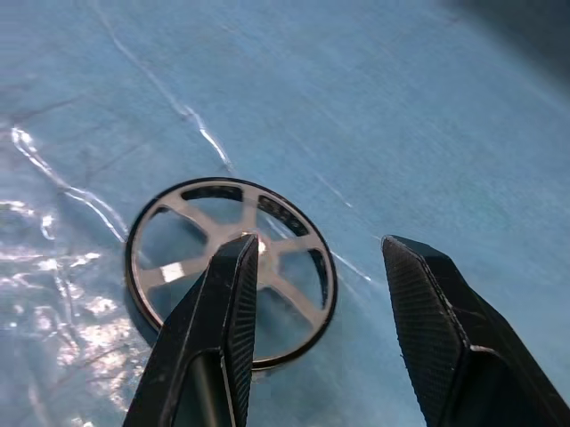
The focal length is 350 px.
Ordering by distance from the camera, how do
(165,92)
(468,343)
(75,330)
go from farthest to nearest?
(165,92) → (75,330) → (468,343)

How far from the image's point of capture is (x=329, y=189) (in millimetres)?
186

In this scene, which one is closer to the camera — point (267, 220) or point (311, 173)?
point (267, 220)

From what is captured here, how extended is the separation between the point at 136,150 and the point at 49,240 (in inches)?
2.18

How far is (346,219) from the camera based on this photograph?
0.179 m

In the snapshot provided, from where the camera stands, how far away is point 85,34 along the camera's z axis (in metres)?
0.190

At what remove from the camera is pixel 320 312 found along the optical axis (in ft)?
0.434

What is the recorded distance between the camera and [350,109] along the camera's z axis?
0.220 metres

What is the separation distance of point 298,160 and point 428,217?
81 millimetres

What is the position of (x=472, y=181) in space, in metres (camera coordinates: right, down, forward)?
(0.121, -0.021, 0.221)

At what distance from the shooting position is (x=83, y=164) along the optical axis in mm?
155

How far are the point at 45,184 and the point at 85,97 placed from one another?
53 millimetres

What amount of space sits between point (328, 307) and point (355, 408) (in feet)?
0.136

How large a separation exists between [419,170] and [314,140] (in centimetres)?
6.9

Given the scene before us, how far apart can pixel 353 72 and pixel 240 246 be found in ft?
0.629

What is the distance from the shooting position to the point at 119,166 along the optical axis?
0.522 feet

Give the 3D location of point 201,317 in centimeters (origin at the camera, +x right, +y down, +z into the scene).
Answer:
(-1.6, 2.0, 6.6)

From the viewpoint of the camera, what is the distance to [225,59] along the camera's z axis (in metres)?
0.209

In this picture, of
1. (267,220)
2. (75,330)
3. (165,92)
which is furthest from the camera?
(165,92)

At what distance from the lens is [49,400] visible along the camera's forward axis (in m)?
0.114

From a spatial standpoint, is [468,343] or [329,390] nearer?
[468,343]

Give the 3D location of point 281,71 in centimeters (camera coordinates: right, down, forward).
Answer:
(-0.1, -9.0, 21.8)

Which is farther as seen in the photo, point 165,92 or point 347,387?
point 165,92
